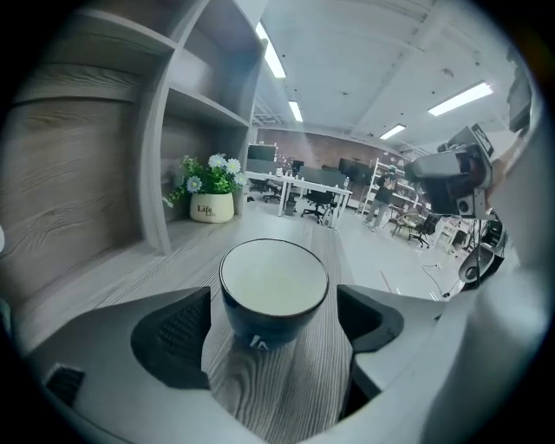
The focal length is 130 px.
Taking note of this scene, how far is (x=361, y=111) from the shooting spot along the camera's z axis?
2430 millimetres

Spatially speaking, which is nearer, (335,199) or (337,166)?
(335,199)

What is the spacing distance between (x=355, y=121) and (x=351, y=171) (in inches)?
62.64

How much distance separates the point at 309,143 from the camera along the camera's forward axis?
13.382ft

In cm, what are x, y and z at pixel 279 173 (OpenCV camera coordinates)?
(3.3, -92.8, 249.3)

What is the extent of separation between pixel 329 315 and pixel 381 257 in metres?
2.222

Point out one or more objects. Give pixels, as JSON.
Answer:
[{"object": "shelf", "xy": [286, 389]}]

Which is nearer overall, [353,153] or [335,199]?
[335,199]

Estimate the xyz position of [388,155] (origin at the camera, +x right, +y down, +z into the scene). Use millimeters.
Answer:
(3731, -2183, 3385)

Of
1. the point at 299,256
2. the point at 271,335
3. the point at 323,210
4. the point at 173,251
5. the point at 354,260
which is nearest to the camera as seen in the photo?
the point at 271,335

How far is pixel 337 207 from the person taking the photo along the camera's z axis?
7.819 feet

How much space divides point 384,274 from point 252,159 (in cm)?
294.9

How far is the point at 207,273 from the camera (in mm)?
182

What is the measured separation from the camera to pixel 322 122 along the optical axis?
3712 mm

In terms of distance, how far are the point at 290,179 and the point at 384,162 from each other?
12.280 feet

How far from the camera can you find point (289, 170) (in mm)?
2608

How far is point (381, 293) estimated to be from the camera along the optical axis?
2.69 inches

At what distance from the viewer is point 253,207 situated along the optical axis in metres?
2.983
